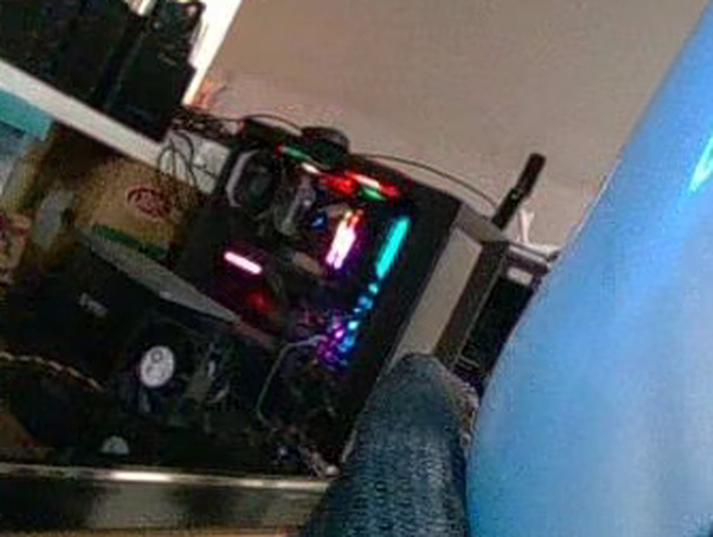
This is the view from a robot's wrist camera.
### Distance of the spot at x=709, y=216 from camera < 0.084 metres? True or false?
True.

### Distance from the spot at x=650, y=122 to the spot at x=43, y=450? Use a full sentence.
The straight-line distance between the spot at x=43, y=450 and the spot at x=650, y=122 is 0.845 metres.

### Tell me which of the spot at x=650, y=122 and the spot at x=477, y=237 is more distant from the lens. Use a full sentence.
As for the spot at x=650, y=122 and the spot at x=477, y=237, the farther away is the spot at x=477, y=237.

### Distance of the spot at x=516, y=344 from camera < 0.037 metres? True or false?
False.

### Determine whether the spot at x=703, y=229 is located at a distance greater than 0.04 metres from the camera. True or false?
True.

### Depth to the spot at x=224, y=327, please. Use a full sentence.
From where the picture was taken, the spot at x=224, y=327 is about 1.052 metres away.

### i need the depth for the spot at x=43, y=450
Use a full sentence.
Looking through the camera, the spot at x=43, y=450 is about 0.835 metres away.

